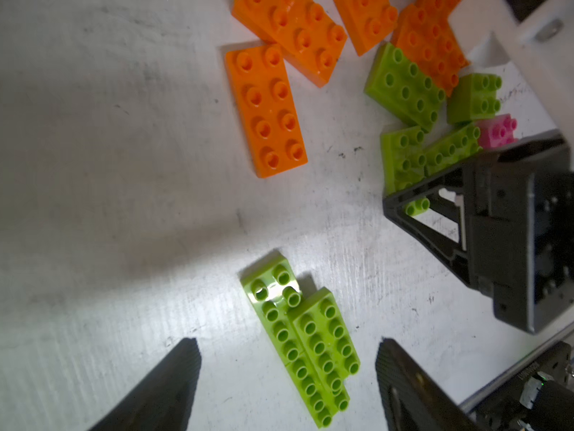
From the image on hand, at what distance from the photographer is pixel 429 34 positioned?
16.7 cm

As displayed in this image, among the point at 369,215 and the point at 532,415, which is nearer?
the point at 369,215

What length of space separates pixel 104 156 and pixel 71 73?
35mm

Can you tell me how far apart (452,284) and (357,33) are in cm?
22.2

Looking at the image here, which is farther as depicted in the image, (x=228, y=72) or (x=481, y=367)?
(x=481, y=367)

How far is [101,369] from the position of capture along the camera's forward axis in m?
0.128

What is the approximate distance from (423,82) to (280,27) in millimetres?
106

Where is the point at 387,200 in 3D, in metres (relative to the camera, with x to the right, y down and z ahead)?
(0.074, -0.010, 0.176)

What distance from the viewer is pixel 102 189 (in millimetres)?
118

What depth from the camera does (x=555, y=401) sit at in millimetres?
286

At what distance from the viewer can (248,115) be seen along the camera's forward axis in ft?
0.429

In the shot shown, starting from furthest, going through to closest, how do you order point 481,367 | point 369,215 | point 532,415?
point 532,415, point 481,367, point 369,215

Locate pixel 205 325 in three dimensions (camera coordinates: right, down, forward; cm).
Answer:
(-5.0, 6.3, 14.6)

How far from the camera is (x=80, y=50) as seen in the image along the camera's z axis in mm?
109

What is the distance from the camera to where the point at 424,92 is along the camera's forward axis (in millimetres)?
172

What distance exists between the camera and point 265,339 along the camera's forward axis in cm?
16.3

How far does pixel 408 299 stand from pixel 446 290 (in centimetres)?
4.9

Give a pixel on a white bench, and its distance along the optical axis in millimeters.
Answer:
(57, 187), 112 millimeters
